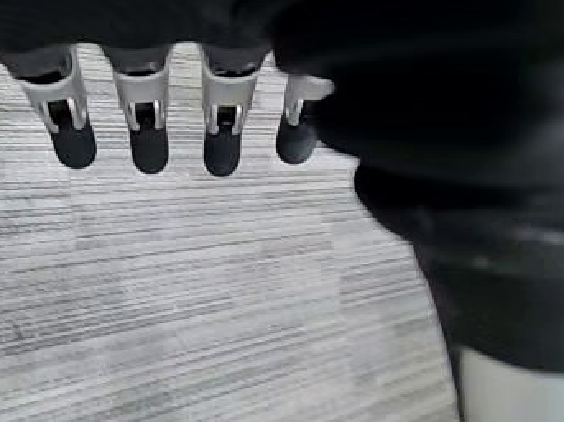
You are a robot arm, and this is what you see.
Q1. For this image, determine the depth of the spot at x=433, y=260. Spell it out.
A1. seventy-one millimetres

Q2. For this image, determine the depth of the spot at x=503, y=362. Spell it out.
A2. sixty-eight millimetres

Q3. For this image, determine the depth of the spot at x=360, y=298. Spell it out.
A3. nine hundred thirty-three millimetres

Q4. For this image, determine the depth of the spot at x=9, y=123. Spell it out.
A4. five hundred fifty-nine millimetres

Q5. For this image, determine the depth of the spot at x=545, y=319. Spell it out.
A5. sixty-five millimetres

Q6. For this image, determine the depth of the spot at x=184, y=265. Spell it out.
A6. seven hundred one millimetres

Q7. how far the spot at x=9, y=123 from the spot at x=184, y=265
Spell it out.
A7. two hundred ninety millimetres

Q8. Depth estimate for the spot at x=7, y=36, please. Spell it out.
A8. ninety millimetres

